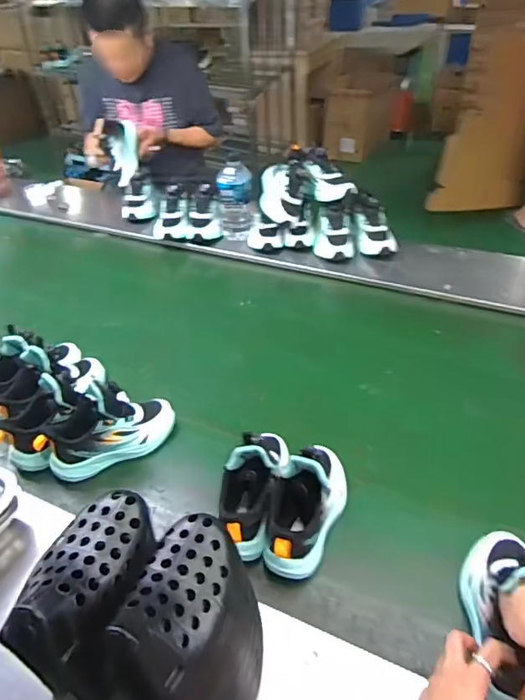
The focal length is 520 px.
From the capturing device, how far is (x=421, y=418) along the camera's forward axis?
87.2cm

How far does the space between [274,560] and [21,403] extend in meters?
0.456

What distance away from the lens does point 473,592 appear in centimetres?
59.0

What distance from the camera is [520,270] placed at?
1150 millimetres

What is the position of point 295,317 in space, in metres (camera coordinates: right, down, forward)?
(0.075, -0.074, 1.198)

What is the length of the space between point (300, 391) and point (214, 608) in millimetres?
506

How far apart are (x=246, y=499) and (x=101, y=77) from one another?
1.501 meters

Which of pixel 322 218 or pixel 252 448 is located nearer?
pixel 252 448

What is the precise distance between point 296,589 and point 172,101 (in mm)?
1551

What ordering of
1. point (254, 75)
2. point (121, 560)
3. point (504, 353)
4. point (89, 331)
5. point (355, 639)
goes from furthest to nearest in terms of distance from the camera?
point (254, 75) → point (89, 331) → point (504, 353) → point (355, 639) → point (121, 560)

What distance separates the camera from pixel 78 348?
0.998 meters

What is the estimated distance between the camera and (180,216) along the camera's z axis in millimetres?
1336

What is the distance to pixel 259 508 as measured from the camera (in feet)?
2.143

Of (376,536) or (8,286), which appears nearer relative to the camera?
(376,536)

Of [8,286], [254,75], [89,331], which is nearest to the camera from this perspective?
[89,331]

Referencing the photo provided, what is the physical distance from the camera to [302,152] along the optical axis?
48.71 inches

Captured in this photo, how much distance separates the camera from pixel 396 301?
116.7cm

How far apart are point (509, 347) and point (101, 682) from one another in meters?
0.876

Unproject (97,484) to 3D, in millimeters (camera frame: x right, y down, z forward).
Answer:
(-246, 201, 765)

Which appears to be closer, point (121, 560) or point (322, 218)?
point (121, 560)

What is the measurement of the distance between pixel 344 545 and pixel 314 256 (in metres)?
0.756

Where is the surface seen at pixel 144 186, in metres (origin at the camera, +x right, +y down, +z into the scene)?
(-0.328, -0.454, 1.445)

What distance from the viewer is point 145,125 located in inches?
64.54
